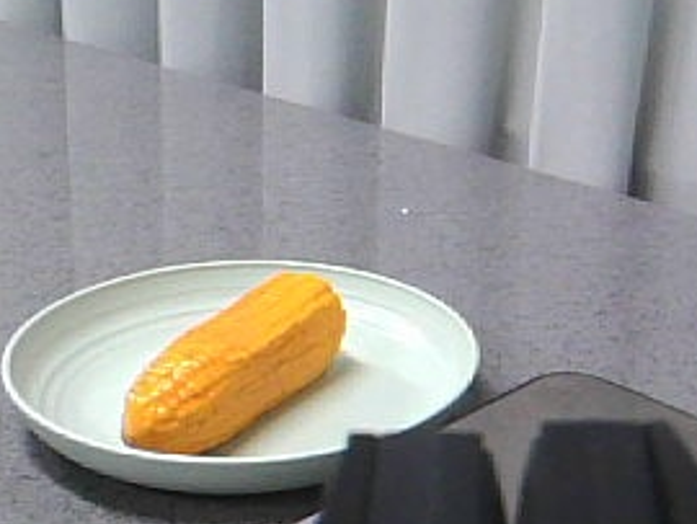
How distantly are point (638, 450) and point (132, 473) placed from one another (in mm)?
401

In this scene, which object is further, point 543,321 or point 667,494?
point 543,321

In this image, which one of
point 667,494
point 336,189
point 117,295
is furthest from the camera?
point 336,189

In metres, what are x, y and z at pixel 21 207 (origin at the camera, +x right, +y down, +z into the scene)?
(-0.196, -0.034, 0.794)

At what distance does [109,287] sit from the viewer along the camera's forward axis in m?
0.64

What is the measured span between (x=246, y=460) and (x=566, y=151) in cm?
48.2

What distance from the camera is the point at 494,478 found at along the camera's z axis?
0.330 feet

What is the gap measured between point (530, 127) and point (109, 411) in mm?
451

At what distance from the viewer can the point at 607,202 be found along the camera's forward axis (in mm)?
837

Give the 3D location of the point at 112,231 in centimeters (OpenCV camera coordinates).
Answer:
(-13.6, -1.9, 76.0)

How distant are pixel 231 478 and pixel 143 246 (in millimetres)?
286

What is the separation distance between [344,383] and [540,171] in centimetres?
37.0

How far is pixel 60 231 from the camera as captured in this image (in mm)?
759

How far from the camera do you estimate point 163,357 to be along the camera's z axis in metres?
0.52

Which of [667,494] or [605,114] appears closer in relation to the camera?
[667,494]

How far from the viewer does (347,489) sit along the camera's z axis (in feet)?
0.33

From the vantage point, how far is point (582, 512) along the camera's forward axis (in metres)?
0.10

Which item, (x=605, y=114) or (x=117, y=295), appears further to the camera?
(x=605, y=114)

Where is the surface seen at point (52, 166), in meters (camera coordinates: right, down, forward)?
(-0.195, -0.065, 0.872)

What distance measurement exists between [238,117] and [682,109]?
0.35 meters

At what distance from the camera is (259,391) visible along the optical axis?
0.54 metres

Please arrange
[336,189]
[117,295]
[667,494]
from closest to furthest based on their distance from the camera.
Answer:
[667,494]
[117,295]
[336,189]

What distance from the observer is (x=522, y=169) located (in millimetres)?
897
